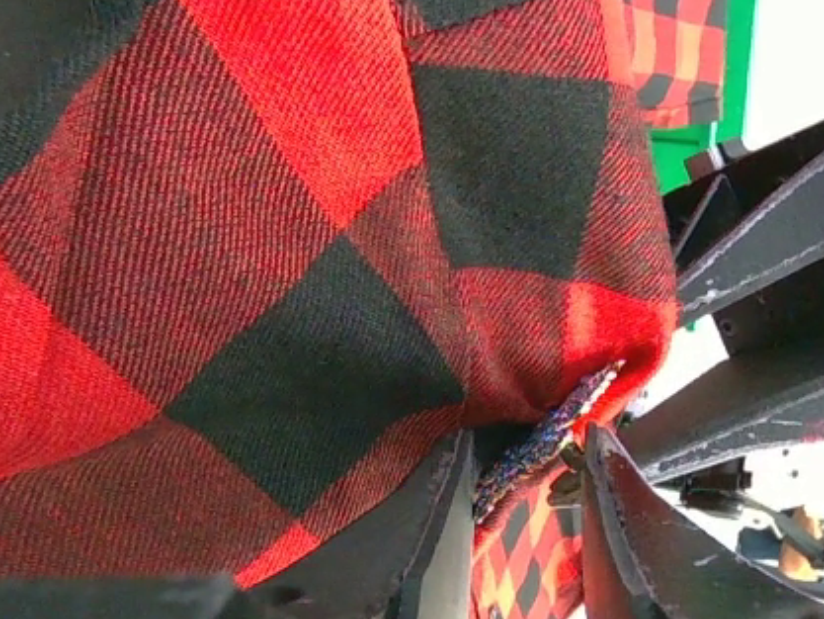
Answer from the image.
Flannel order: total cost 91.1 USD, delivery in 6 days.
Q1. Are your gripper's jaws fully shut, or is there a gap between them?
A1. There is a gap between the jaws, so the gripper is partly open.

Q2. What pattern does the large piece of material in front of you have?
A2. It has a red and black checked plaid pattern.

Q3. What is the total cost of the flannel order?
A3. The total cost of the flannel order is 91.1 USD.

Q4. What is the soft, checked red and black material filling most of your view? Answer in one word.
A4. Fabric

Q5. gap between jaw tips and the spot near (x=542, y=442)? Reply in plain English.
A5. I'd put it at 4 millimeters.

